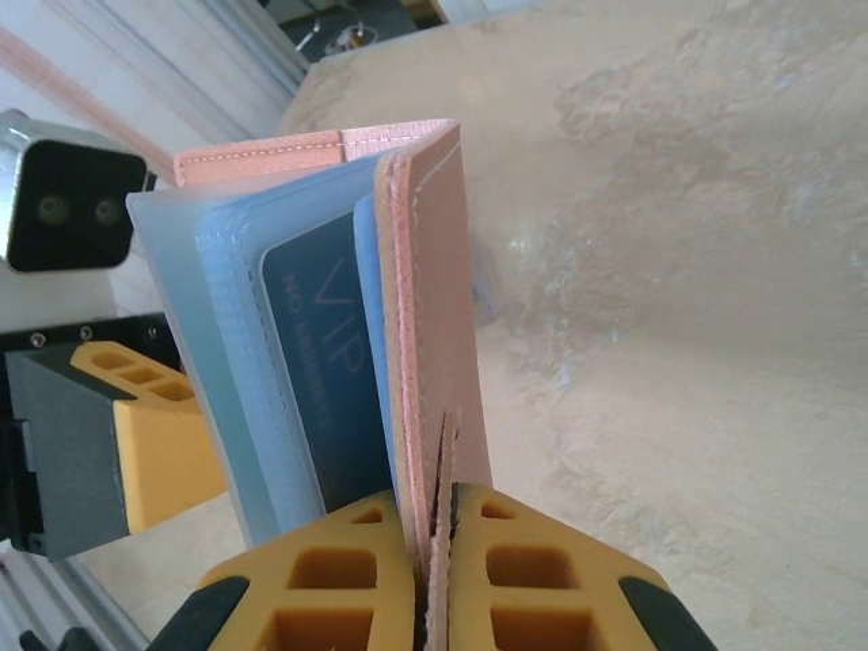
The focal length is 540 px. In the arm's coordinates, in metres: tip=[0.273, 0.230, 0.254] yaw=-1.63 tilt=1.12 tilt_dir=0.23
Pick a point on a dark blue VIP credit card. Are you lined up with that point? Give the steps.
Dark blue VIP credit card: pixel (308, 271)
Going straight down, the gripper lands at: (680, 613)
Gap right in the picture ≈ 0.000 m
Gap up in the picture ≈ 0.029 m
Picture right, in the arm's axes = (cos(yaw), sin(yaw)) = (cos(-1.63), sin(-1.63)) = (-0.059, -0.998)
Picture up, in the arm's axes = (-sin(yaw), cos(yaw)) = (0.998, -0.059)
Move = gap right * picture right + gap up * picture up = 0.000 * (-0.059, -0.998) + 0.029 * (0.998, -0.059) = (0.029, -0.002) m
Goal = tip + move = (0.273, 0.230) + (0.029, -0.002) = (0.302, 0.228) m
Distance to move = sqrt(0.029^2 + (-0.002)^2) = 0.029 m
Lined up (within 0.02 m)? 0.029 >= 0.02, so no
